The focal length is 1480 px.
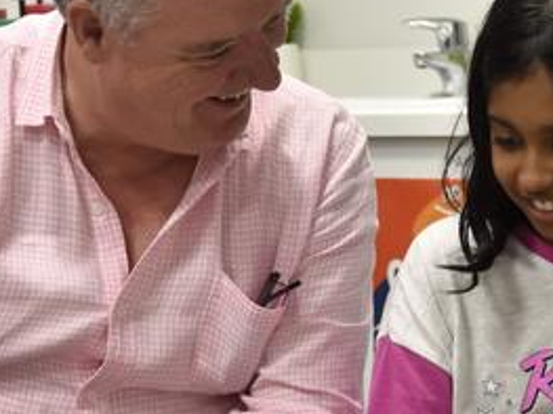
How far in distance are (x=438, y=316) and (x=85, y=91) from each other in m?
0.36

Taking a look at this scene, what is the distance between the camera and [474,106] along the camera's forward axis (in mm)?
1233

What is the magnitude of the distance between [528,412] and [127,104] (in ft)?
1.36

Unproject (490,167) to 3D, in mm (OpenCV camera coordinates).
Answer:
(180, -34, 1239)

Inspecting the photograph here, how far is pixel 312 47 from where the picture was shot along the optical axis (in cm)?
261

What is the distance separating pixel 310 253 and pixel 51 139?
0.81 ft

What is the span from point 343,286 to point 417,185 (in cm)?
77

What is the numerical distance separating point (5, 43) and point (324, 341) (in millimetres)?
389

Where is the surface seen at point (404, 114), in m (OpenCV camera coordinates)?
(0.18, -0.13, 2.06)

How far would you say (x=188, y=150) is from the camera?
1253 millimetres

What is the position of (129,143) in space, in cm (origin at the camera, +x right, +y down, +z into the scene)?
(-13, -6, 130)

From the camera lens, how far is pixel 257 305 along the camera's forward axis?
1289mm

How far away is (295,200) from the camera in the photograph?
4.30ft

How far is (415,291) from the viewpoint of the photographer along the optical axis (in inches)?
48.7

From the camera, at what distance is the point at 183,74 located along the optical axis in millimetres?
1198

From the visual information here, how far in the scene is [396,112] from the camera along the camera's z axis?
6.81 feet

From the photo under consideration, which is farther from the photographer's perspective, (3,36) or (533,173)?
(3,36)

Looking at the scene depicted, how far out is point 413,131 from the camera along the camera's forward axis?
2050 mm

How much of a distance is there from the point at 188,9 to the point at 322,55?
1442mm
